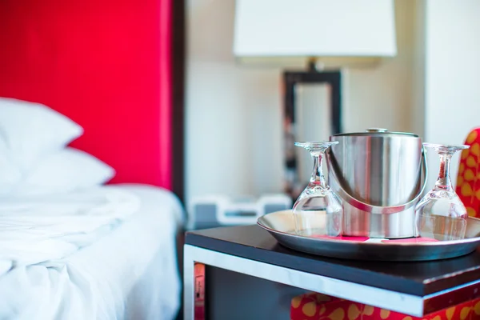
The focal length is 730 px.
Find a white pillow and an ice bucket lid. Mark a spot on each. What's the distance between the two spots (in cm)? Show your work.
White pillow: at (65, 174), depth ≈ 223.5 cm
Ice bucket lid: at (377, 134), depth ≈ 128.9 cm
Difference across the image ≈ 78.3 cm
Depth difference = 223.5 - 128.9 = 94.6 cm
Straight-line distance = √(difference across the image² + depth difference²) = √(78.3² + 94.6²) = 122.8 cm
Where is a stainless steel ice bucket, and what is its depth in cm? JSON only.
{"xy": [378, 181], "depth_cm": 127.7}
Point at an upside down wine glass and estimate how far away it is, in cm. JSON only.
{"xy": [442, 203], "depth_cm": 132.3}
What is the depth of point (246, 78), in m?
2.967
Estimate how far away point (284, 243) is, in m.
1.281
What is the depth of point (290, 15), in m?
2.525
